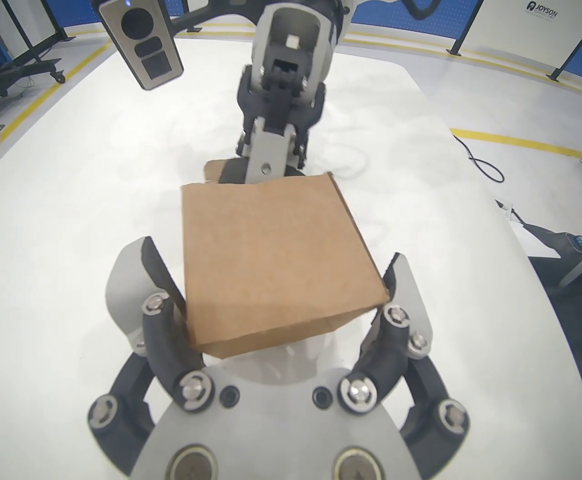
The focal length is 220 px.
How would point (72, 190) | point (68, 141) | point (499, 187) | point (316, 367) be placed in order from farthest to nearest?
point (499, 187), point (68, 141), point (72, 190), point (316, 367)

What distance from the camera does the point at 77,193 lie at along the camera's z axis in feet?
0.678

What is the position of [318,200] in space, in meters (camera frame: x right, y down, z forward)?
(0.022, -0.023, 0.117)

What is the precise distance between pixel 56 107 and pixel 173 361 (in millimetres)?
431

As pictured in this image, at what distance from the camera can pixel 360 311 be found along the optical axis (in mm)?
94

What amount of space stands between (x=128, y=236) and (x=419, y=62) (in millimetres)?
3003

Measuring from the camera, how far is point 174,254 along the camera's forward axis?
18.0cm

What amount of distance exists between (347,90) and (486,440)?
1.500ft

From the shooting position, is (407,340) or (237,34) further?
(237,34)

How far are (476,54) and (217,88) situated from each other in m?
3.757

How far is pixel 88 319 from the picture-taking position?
5.87 inches

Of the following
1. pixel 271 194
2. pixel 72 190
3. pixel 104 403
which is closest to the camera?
pixel 104 403

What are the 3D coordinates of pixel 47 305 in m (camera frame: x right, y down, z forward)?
(-0.173, 0.046, 0.151)

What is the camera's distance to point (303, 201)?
116 mm

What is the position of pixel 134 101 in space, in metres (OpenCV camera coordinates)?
(-0.207, -0.206, 0.299)

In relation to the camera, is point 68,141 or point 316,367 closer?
point 316,367

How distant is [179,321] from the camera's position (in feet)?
0.267

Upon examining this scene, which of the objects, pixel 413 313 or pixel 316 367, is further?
pixel 316 367

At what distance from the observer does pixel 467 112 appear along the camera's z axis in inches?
61.45

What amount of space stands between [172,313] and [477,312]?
0.226 m

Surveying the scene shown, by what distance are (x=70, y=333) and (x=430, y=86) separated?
2592 mm

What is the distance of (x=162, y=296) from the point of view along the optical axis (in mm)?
82

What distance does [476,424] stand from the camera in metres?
0.129
